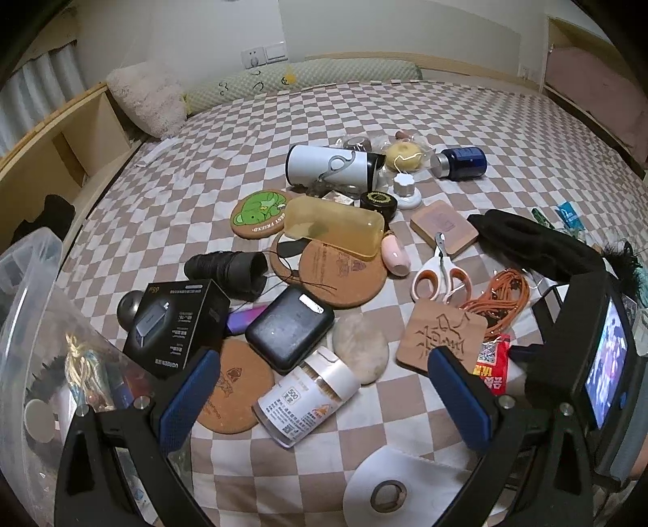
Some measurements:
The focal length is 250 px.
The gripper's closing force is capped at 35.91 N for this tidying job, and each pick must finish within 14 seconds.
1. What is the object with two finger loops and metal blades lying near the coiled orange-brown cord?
It is a pair of scissors.
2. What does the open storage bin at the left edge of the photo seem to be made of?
It seems to be made of clear plastic.
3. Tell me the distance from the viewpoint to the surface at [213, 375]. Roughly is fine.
I'd estimate 10 centimetres.
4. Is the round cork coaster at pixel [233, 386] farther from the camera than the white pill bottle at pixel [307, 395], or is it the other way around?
The round cork coaster is the farther one.
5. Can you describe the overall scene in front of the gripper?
Many small household items, such as bottles, coasters, cords and boxes, are scattered over a bed with a brown and white checkered cover. A pillow and a cushion rest at the far end near the wall, and wooden shelving stands to the left.
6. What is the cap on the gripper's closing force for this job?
The closing force is capped at 35.91 N.
